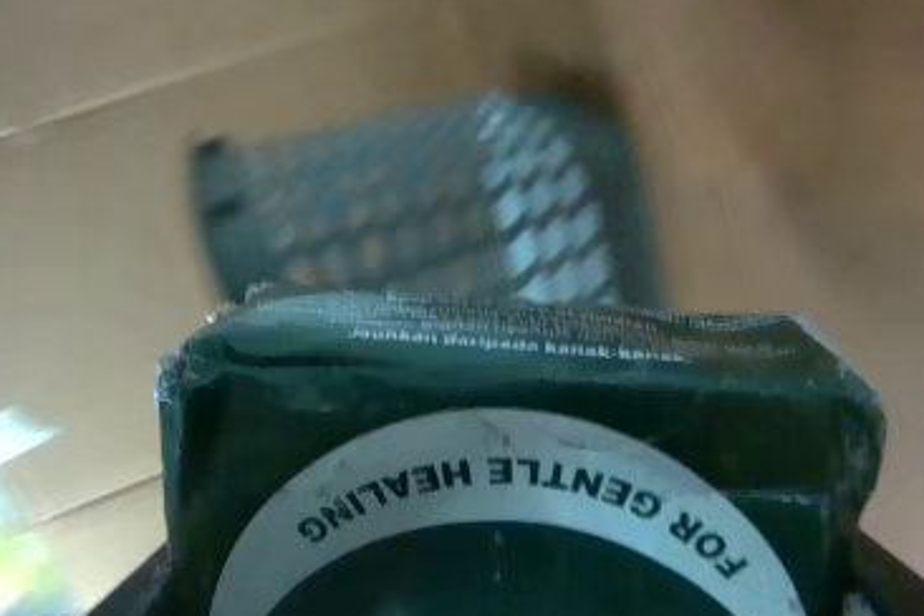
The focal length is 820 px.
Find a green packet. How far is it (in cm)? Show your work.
Position in the image: (513, 501)
Endpoints: (167, 512), (859, 512)
Size in pixels = 859 - 167 = 692 px
True size ~ 6.2 cm
Distance = focal length * true size / size in pixels = 820 * 6.2 / 692 = 7.3 cm
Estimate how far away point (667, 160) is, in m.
0.506
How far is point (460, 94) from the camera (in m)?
0.892
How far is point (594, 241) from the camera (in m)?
0.537
